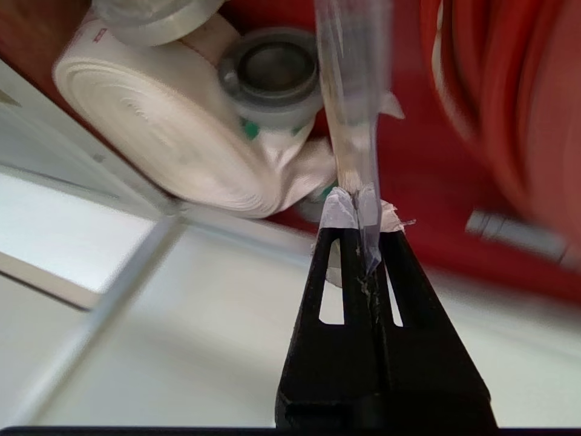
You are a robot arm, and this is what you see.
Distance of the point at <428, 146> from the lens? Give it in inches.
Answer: approximately 18.2 inches
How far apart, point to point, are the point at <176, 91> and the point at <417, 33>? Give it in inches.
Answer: approximately 8.3 inches
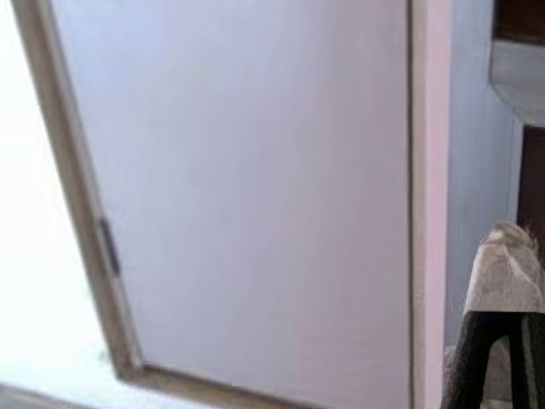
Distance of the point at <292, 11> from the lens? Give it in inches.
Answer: approximately 43.9 inches
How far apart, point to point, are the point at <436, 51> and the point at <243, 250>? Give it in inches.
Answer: approximately 19.4 inches
